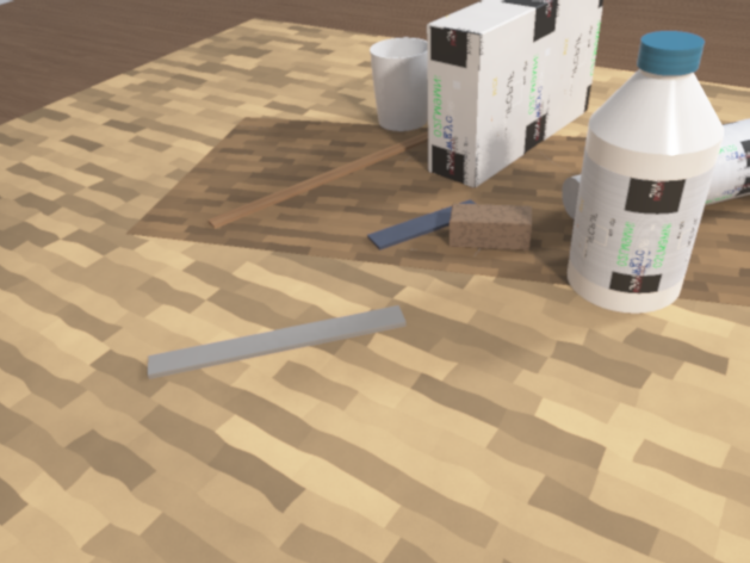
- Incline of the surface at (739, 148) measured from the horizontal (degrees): 40°
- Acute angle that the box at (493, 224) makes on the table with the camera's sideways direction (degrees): 10°
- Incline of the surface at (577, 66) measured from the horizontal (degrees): 90°
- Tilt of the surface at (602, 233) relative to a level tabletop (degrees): 90°
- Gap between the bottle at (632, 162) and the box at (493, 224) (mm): 30 mm
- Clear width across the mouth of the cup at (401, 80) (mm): 53 mm
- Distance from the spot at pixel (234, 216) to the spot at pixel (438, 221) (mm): 159 mm
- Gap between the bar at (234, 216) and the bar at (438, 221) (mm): 91 mm
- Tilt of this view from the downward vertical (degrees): 53°
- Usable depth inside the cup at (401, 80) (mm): 66 mm
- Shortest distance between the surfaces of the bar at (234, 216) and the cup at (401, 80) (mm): 17 mm
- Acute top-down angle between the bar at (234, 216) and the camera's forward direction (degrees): 56°
